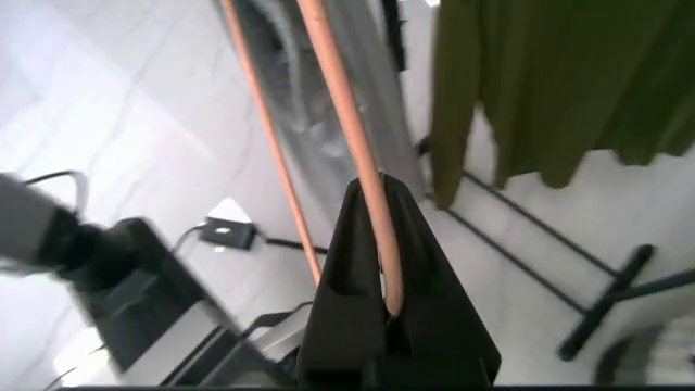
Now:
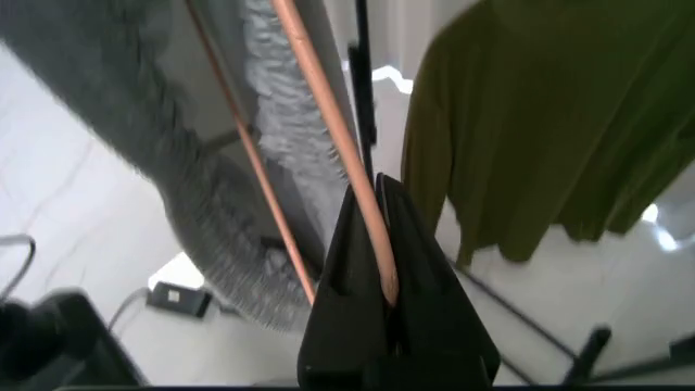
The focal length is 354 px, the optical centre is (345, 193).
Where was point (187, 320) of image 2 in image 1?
[236, 251]
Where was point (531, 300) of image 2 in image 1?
[571, 221]
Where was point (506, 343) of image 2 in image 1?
[542, 264]
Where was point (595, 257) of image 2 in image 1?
[644, 176]
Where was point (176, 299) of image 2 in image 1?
[226, 232]
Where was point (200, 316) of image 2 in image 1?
[247, 248]
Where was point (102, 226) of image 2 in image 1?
[150, 171]
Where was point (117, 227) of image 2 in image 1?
[164, 171]
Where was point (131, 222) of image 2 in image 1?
[176, 165]
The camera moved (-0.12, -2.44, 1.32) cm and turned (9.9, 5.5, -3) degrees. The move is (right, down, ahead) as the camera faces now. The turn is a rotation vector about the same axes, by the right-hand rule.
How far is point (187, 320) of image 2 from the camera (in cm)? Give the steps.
Same point in image 1: (236, 251)
Lens distortion: small
Corrected for the turn = (236, 251) rotated by (-9.9, -5.5, 3) degrees = (187, 312)
Disparity in y = 312 − 320 = -8 px, too small to triangulate
Depth by eye ≈ 114.1 cm
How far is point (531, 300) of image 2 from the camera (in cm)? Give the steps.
Same point in image 1: (571, 221)
Lens distortion: small
Corrected for the turn = (571, 221) rotated by (-9.9, -5.5, 3) degrees = (529, 292)
Disparity in y = 292 − 300 = -8 px, too small to triangulate
Depth by eye ≈ 108.3 cm
